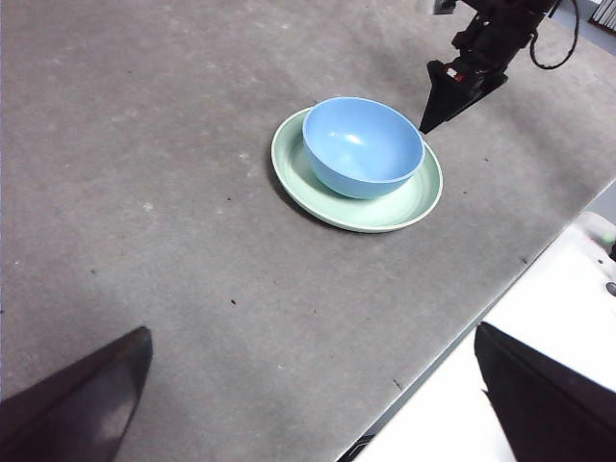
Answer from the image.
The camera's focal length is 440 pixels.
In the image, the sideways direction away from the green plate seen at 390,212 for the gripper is left.
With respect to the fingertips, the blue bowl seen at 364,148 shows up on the right side of the frame.
